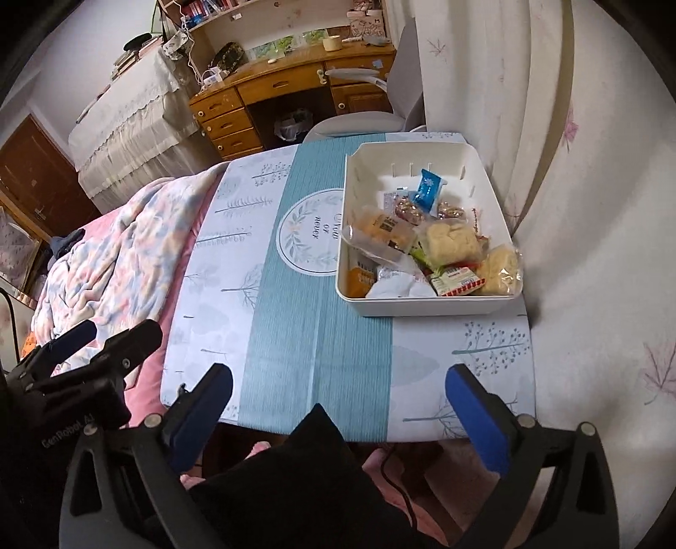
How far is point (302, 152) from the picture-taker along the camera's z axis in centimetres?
58.8

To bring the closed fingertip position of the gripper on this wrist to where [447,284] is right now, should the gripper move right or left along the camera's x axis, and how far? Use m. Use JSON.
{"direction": "right", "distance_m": 0.141}

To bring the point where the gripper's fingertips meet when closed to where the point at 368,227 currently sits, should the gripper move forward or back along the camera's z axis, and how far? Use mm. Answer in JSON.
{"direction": "forward", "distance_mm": 201}

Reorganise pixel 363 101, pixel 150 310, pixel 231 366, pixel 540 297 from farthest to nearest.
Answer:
pixel 363 101 > pixel 150 310 > pixel 231 366 > pixel 540 297

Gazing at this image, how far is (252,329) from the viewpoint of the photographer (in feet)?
1.36

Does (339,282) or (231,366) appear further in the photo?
(231,366)

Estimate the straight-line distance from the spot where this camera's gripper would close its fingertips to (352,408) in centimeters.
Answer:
24.3

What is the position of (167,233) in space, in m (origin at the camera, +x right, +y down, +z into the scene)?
(-0.582, -0.194, 0.720)

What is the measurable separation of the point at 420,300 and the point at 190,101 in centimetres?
164.9

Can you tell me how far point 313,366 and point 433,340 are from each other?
180 millimetres

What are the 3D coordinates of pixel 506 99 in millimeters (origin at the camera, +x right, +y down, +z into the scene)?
(246, -281, 241)

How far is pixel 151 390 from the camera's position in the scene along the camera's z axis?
556 millimetres

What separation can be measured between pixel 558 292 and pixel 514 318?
9.1 centimetres

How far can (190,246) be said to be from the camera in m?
0.74

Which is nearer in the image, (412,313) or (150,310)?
(412,313)

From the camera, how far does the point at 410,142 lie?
0.41m

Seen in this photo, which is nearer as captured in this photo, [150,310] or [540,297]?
[540,297]

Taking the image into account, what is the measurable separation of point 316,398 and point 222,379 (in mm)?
273

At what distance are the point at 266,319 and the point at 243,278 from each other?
0.335 ft

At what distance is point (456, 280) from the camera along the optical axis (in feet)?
1.05

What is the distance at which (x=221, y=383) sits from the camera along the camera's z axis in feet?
0.33

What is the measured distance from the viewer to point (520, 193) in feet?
1.00

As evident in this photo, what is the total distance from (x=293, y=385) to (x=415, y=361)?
0.596ft

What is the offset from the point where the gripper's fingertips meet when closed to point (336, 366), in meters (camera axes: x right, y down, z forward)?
(-0.004, 0.073, 0.235)

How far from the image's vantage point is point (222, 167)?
82.7 cm

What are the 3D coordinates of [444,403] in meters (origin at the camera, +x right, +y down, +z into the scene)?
(0.146, 0.156, 0.313)

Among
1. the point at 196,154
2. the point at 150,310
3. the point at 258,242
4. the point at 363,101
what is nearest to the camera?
the point at 258,242
